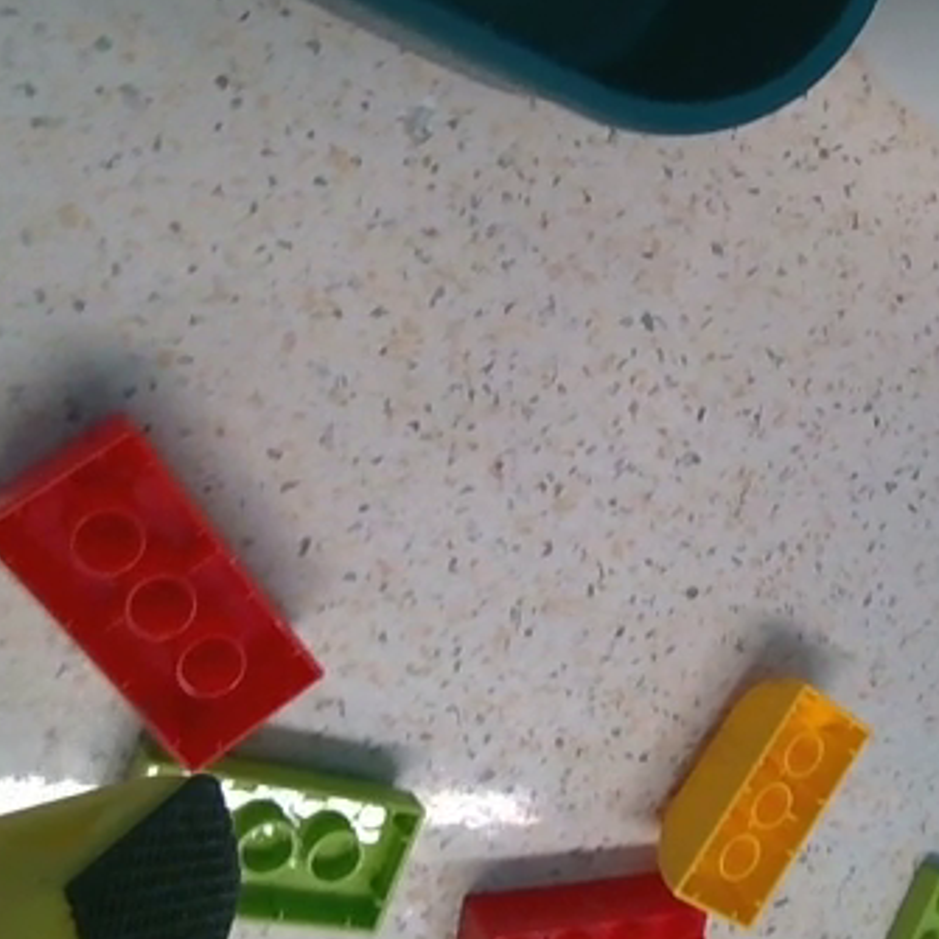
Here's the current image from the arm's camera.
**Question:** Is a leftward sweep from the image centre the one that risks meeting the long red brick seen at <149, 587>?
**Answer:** yes

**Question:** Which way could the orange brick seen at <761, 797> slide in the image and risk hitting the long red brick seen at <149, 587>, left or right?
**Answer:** left

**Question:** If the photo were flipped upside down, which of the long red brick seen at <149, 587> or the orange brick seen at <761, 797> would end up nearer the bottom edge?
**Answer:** the long red brick

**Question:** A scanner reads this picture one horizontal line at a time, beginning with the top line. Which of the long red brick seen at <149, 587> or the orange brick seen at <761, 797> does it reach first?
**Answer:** the long red brick

